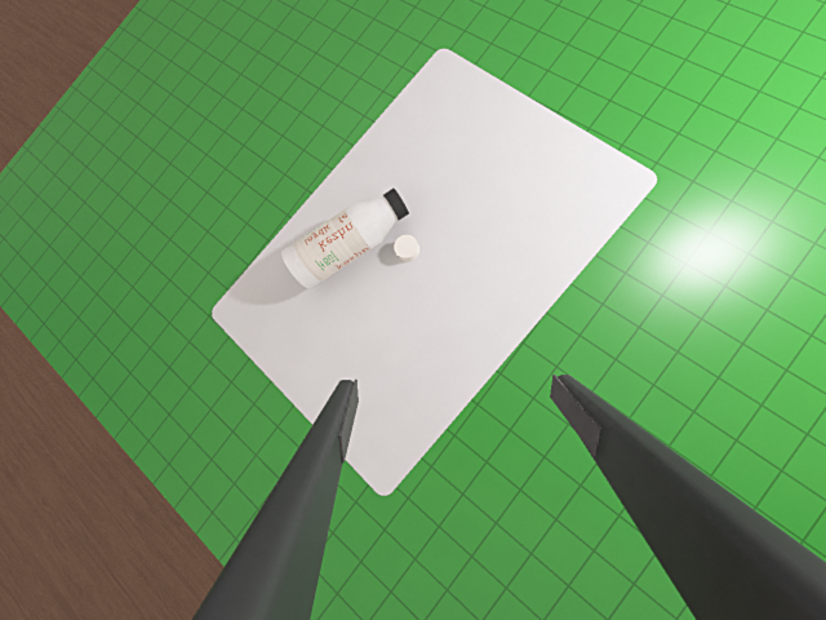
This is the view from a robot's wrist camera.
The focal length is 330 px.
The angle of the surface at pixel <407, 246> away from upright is 90 degrees.
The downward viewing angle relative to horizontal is 77 degrees.
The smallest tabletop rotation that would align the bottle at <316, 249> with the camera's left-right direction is 31 degrees.
